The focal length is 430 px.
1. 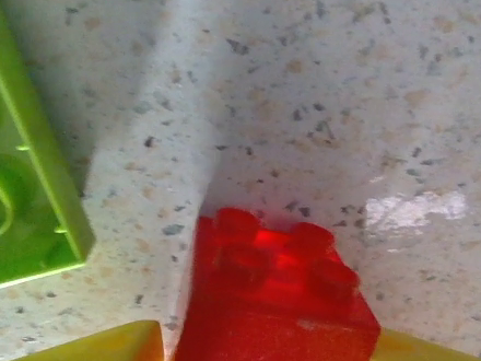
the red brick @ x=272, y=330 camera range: 2.6 inches
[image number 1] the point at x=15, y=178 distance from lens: 3.0 inches
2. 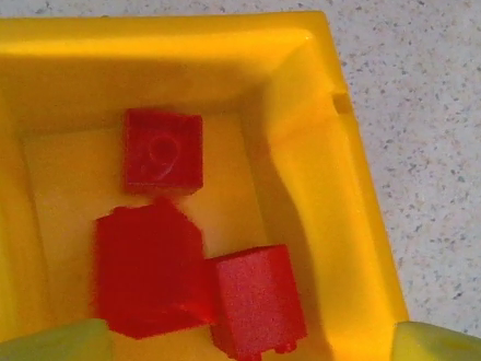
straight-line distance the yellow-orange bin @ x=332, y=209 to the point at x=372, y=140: 4.0 inches
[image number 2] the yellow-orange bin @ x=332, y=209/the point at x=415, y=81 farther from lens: The point at x=415, y=81
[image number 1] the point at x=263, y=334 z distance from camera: 2.6 inches
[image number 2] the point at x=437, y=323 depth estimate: 9.2 inches
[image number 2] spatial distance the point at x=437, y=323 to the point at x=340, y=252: 4.8 inches
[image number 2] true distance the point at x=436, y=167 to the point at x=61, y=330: 9.2 inches
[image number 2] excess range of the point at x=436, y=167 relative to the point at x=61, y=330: 6.7 inches
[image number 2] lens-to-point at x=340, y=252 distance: 6.1 inches
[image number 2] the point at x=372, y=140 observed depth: 9.5 inches
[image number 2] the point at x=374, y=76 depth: 9.9 inches
